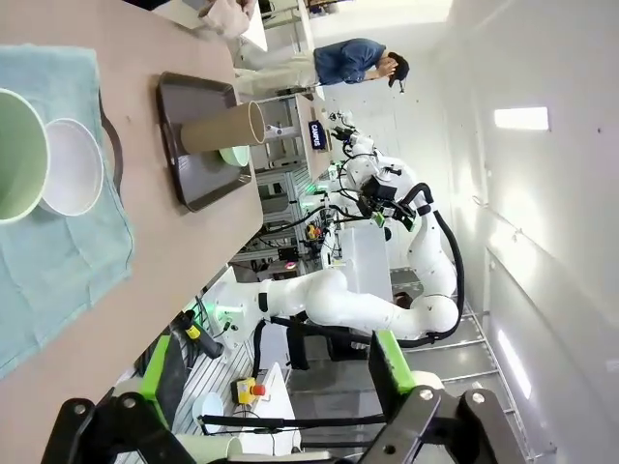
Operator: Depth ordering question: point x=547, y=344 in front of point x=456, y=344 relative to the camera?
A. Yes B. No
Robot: A
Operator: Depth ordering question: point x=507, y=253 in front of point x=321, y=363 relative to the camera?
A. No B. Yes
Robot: B
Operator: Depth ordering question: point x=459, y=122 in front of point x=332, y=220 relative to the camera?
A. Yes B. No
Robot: B
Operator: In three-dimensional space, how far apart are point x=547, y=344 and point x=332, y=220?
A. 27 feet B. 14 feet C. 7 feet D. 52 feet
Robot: C
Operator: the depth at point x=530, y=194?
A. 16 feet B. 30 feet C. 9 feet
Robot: C
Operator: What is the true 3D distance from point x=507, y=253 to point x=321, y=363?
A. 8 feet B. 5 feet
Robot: A
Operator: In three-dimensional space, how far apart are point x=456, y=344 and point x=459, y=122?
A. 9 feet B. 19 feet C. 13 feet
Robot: A
